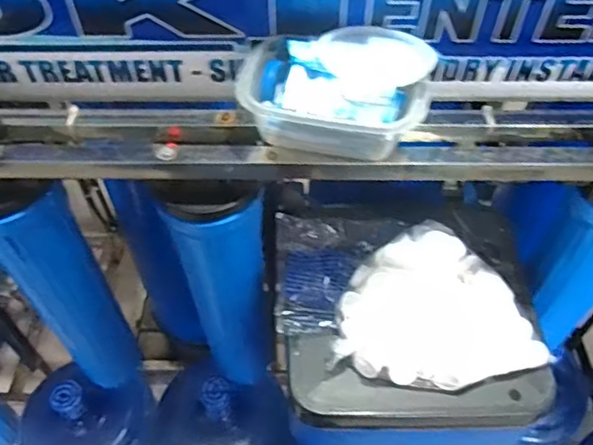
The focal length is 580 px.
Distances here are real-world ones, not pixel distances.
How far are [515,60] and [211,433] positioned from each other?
0.820 metres

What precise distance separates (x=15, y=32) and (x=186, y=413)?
73.2cm

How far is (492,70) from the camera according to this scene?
0.641 meters

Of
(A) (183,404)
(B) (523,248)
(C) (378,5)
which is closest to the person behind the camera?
(C) (378,5)

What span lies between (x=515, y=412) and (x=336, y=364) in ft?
0.717

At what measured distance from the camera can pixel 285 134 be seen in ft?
1.899

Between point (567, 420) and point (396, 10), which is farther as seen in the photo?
point (567, 420)

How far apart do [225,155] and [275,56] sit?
11.5cm

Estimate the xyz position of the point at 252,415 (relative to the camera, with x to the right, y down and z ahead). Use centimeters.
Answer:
(-8.5, 37.0, 111.3)

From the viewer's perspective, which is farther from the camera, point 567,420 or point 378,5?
point 567,420

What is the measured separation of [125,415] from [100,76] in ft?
2.300

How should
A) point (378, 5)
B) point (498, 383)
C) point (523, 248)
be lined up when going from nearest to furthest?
point (378, 5) < point (498, 383) < point (523, 248)

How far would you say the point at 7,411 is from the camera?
4.399 ft

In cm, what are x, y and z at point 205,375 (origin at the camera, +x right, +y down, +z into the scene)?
(-16.5, 27.6, 104.4)

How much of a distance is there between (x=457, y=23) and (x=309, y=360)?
1.376ft

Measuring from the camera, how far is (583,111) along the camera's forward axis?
67.4cm

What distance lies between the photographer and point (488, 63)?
0.635 m

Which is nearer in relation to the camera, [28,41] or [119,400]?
[28,41]

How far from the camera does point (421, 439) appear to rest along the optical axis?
0.775 meters

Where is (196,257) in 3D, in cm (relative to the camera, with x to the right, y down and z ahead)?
(-12.4, 4.3, 71.5)

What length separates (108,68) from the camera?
64.0cm

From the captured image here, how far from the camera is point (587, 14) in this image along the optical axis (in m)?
0.582

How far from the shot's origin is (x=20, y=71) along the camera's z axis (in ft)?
2.102
